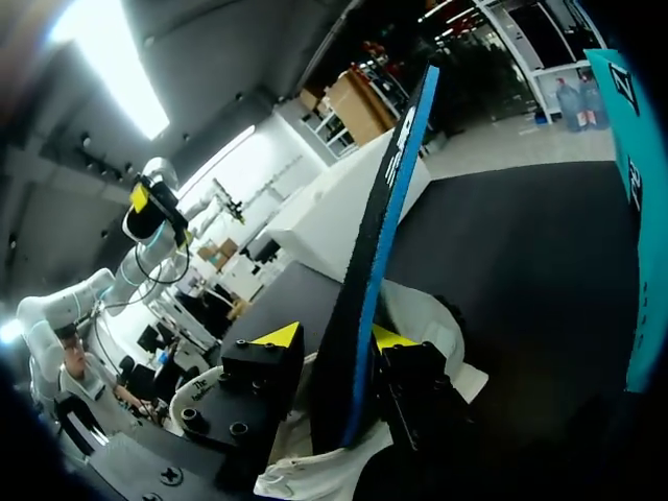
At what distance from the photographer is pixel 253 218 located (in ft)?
13.293

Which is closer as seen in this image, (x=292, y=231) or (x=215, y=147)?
(x=292, y=231)

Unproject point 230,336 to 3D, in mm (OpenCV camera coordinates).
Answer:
(-341, 292, 615)

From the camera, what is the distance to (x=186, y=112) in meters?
2.756

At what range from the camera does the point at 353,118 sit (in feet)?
10.152

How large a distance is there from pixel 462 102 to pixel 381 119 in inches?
63.55

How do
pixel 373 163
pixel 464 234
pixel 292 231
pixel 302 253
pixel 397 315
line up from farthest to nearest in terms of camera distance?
pixel 302 253 > pixel 373 163 > pixel 292 231 > pixel 464 234 > pixel 397 315

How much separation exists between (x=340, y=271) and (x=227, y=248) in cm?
412.1

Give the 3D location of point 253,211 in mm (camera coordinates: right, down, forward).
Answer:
(-1600, -674, 4044)

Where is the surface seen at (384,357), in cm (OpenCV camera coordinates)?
(2.0, 4.5, 8.1)

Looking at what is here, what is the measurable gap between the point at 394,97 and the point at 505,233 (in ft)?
10.781

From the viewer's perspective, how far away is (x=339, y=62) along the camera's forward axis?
133.07 inches

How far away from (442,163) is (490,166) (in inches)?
33.82

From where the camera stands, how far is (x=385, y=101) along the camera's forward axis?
266.1 cm

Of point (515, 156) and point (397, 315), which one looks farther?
point (515, 156)

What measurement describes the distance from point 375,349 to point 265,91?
18.667ft

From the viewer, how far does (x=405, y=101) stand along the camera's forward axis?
2.662 meters

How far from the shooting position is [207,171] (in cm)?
384.1

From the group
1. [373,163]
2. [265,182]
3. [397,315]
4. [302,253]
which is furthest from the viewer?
[265,182]

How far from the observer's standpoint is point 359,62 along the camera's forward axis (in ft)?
7.865

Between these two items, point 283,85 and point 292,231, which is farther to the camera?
point 283,85

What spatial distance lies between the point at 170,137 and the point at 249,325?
4373 millimetres

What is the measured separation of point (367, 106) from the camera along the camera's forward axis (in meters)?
2.736
